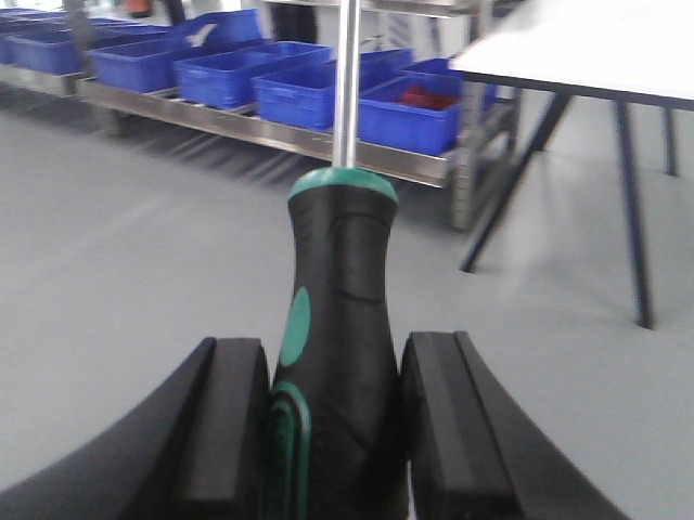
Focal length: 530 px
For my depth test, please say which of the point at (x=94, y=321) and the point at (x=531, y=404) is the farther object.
The point at (x=94, y=321).

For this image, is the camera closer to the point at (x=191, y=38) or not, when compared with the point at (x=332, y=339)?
No.

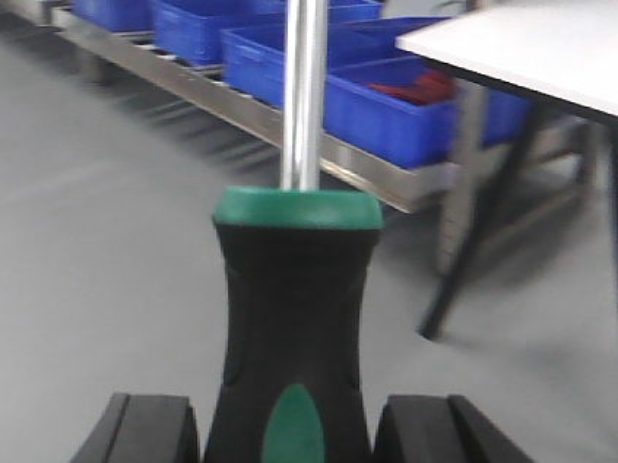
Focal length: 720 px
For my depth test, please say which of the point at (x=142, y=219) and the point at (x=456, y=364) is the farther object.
The point at (x=142, y=219).

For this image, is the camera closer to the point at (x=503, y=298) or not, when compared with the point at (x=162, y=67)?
Yes.

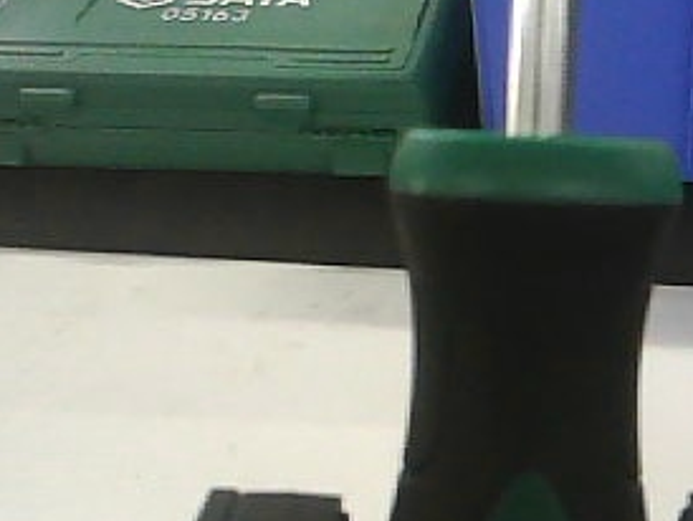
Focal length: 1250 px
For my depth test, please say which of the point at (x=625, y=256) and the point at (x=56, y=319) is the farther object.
The point at (x=56, y=319).

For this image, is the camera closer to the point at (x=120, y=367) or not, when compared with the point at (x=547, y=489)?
No.

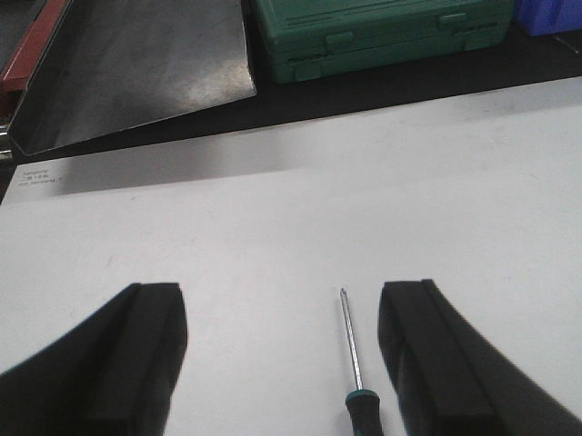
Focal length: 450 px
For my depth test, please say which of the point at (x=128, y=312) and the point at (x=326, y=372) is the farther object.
The point at (x=326, y=372).

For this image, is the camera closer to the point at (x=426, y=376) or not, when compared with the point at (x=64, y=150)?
Yes.

